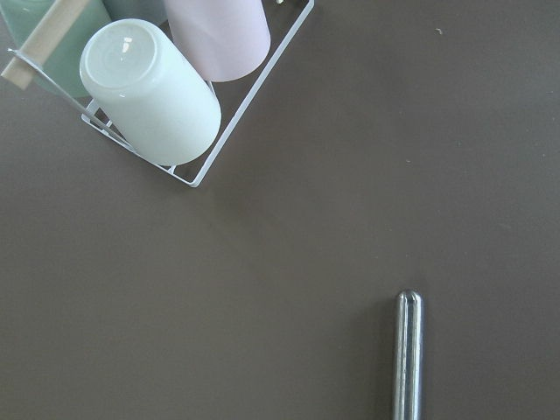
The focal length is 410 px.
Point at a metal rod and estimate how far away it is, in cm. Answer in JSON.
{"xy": [409, 328], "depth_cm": 34.3}
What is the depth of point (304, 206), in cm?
38.2
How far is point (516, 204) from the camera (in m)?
0.373
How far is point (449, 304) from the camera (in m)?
0.361
